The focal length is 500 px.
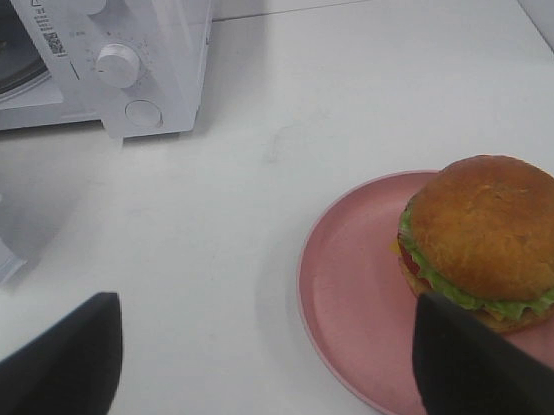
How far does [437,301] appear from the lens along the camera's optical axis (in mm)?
113

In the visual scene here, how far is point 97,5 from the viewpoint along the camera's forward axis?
0.40 m

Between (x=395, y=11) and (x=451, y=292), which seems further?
(x=395, y=11)

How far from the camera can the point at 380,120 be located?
0.53 metres

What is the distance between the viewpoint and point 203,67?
0.59m

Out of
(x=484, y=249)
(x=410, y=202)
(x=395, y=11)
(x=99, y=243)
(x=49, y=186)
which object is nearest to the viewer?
(x=484, y=249)

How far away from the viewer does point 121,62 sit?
1.445ft

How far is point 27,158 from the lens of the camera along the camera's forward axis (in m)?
0.56

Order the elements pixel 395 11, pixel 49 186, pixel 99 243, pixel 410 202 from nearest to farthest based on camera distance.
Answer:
1. pixel 410 202
2. pixel 99 243
3. pixel 49 186
4. pixel 395 11

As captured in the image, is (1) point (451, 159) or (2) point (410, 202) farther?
(1) point (451, 159)

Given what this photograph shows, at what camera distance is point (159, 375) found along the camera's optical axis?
0.37 m

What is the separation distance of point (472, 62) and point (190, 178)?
34.4 centimetres

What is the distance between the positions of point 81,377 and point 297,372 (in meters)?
0.28

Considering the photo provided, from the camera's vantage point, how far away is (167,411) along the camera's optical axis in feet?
1.17

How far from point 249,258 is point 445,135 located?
23.3 cm

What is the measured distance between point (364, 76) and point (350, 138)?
0.11m

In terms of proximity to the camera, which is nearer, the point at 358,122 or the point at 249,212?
the point at 249,212

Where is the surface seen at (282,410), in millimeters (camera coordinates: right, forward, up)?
(4, 346, -138)

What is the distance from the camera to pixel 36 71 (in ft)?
1.83

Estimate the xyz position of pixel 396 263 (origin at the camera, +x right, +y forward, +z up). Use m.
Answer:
(0.096, 0.404, -0.045)

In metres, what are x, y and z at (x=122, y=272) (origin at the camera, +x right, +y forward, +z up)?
(-0.136, 0.439, -0.057)

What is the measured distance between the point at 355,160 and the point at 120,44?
0.799 feet

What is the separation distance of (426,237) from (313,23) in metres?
0.43
